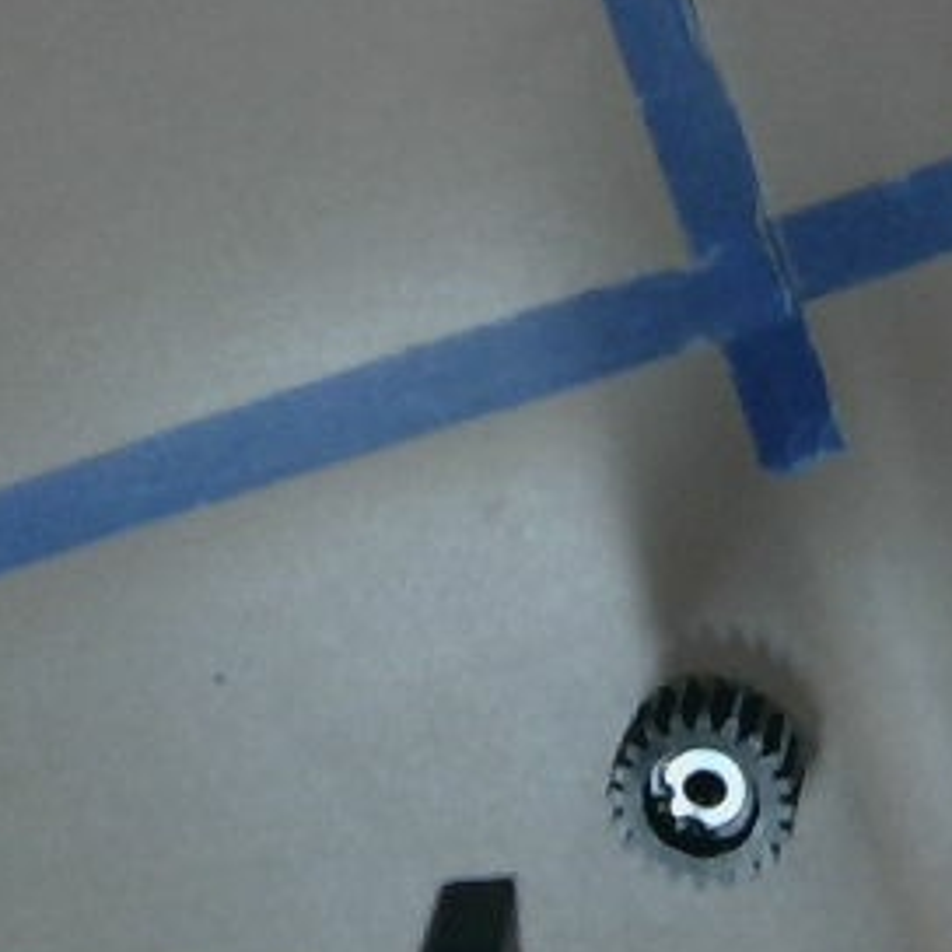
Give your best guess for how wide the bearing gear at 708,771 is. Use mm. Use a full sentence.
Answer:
The width of the bearing gear at 708,771 is 22 mm.
